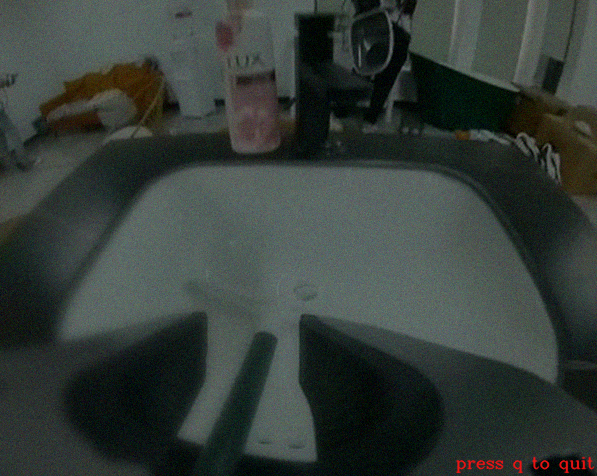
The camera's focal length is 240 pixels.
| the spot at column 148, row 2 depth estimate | 1.52 m. |
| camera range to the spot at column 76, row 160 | 1.73 m. |
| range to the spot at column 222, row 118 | 2.28 m. |
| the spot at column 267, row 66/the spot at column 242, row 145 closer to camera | The spot at column 267, row 66. |
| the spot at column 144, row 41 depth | 1.85 m. |
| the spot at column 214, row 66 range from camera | 2.13 m. |
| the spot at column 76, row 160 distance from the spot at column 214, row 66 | 1.80 m. |
